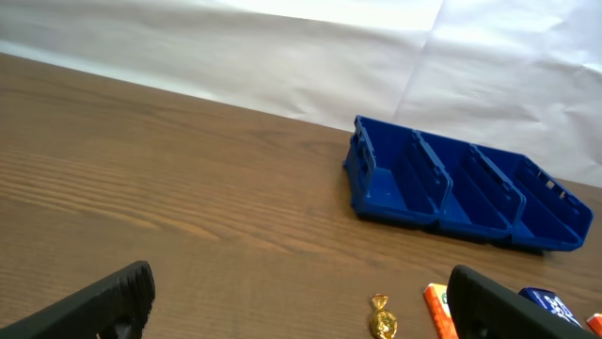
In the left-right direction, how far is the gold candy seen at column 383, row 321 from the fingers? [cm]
7.1 centimeters right
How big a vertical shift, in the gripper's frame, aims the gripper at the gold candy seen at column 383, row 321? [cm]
16.4 centimeters down
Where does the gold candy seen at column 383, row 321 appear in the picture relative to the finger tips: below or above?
below
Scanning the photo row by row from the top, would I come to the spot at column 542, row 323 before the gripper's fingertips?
no
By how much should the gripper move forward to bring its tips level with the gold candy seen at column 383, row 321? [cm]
approximately 11.4 centimeters
